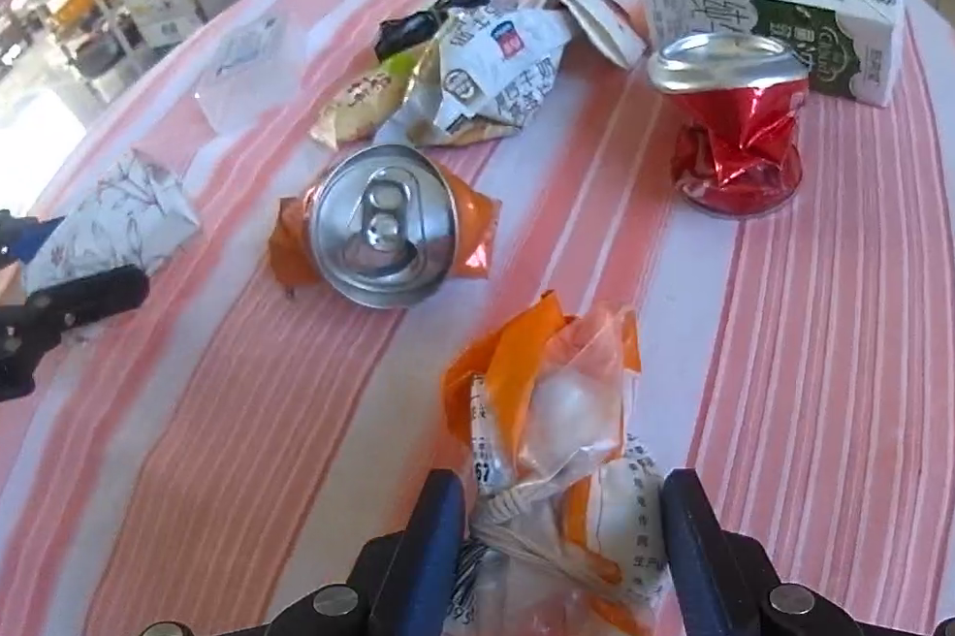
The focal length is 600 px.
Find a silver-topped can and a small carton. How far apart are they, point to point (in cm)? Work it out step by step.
Silver-topped can: at (382, 214), depth ≈ 18.0 cm
Small carton: at (841, 21), depth ≈ 19.6 cm
Difference across the image ≈ 18.9 cm
Depth difference = 19.6 - 18.0 = 1.6 cm
Straight-line distance = √(difference across the image² + depth difference²) = √(18.9² + 1.6²) = 19.0 cm
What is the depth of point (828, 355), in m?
0.174
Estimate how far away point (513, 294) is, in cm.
20.6
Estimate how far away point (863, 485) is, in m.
0.151
